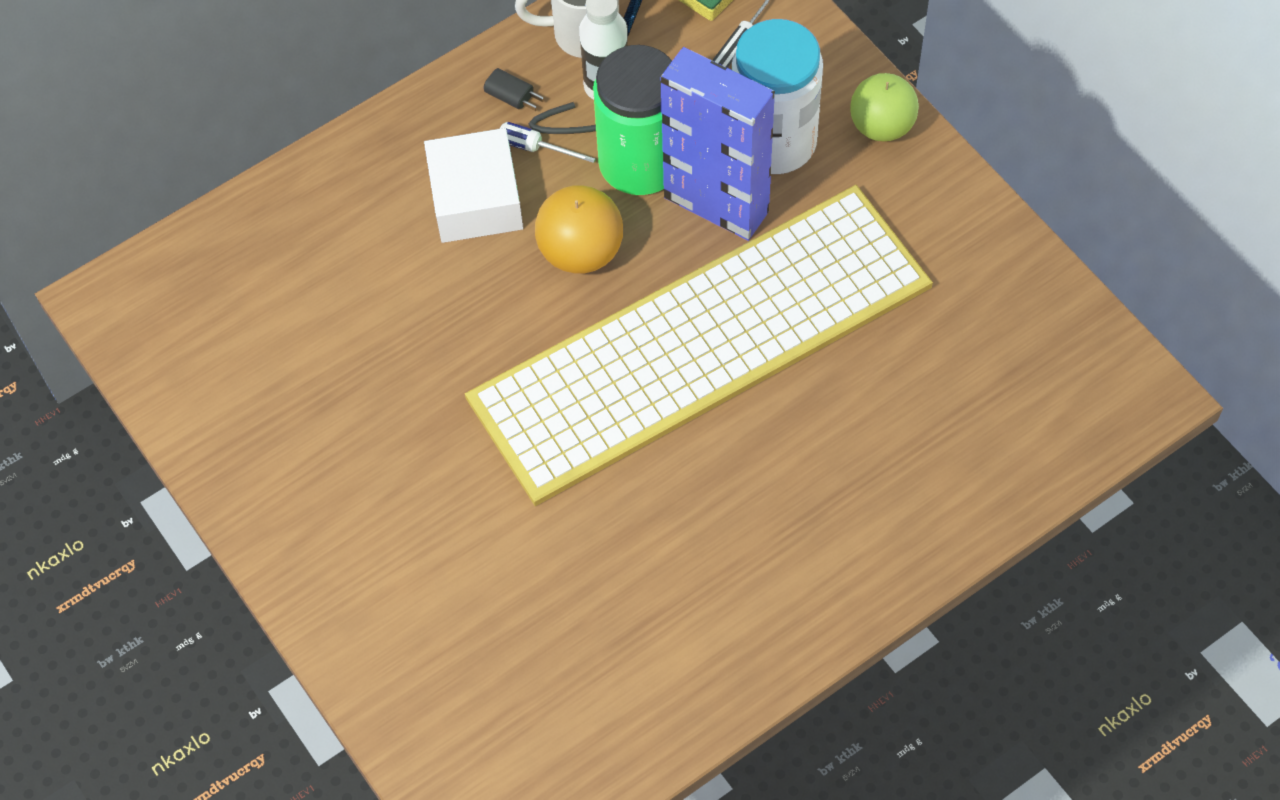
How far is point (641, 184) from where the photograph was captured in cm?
212.3

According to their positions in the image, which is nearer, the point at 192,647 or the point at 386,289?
the point at 386,289

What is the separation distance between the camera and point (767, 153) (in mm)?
2031

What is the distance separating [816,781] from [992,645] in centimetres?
27.6

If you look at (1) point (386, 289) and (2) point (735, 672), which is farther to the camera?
(1) point (386, 289)

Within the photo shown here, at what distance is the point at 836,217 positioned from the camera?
2109 mm

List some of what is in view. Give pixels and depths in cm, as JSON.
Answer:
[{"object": "jar", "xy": [631, 118], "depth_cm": 203.4}, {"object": "screwdriver", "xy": [533, 140], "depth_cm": 215.5}]

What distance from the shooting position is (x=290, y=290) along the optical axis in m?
2.106

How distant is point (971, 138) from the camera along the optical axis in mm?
2927

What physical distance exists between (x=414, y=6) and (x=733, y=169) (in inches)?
31.22

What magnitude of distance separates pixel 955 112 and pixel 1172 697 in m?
0.824

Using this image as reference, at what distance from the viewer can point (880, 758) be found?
2603 mm

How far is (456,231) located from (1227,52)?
0.845m

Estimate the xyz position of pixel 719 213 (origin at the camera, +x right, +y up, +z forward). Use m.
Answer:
(0.076, 0.178, 2.107)

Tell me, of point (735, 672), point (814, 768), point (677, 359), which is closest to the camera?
point (735, 672)

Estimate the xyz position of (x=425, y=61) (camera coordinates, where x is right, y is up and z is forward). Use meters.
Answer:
(-0.271, 0.427, 2.780)

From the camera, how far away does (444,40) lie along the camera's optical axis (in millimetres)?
2771

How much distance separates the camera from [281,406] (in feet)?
6.721
